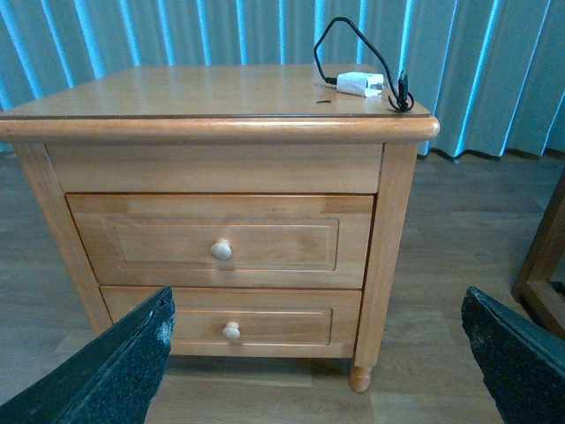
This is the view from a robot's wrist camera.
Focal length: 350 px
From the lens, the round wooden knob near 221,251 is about 0.439m away.
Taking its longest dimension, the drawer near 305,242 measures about 0.372m.
